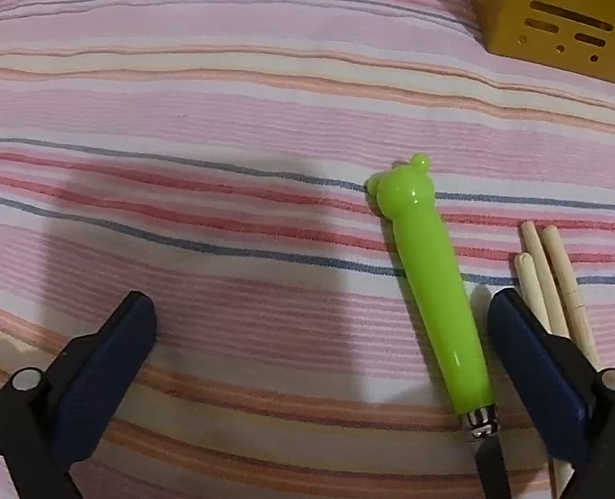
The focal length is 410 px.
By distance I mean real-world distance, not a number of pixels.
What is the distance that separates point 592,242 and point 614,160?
0.161 ft

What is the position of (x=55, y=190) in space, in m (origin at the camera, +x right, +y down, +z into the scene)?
(-0.095, -0.018, 0.132)

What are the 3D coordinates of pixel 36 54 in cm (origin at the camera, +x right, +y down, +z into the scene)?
(-15.3, -10.0, 17.1)

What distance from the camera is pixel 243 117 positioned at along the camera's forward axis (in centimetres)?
14.7

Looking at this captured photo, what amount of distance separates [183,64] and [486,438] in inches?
7.11

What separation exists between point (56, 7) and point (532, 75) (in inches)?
11.29

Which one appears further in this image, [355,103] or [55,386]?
[355,103]

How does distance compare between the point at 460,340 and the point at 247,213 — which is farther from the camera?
the point at 247,213

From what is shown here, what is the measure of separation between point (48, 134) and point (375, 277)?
143 millimetres

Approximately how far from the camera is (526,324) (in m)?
0.089

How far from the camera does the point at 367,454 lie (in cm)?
9.6

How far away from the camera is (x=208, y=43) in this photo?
168 millimetres

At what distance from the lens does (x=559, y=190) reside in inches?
5.15

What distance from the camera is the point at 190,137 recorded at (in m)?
0.142

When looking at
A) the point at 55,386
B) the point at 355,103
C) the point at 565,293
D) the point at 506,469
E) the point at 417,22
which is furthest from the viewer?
the point at 417,22

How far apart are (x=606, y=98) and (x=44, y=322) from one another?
259 mm

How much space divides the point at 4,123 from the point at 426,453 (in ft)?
0.694

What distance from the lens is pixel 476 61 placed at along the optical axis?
16.6cm

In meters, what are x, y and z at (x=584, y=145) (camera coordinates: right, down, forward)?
(0.118, -0.040, 0.141)

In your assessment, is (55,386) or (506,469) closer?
(55,386)

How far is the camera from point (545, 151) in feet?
0.457

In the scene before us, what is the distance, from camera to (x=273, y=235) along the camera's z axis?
0.125m

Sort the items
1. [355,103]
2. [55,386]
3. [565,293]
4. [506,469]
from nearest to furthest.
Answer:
[55,386], [506,469], [565,293], [355,103]
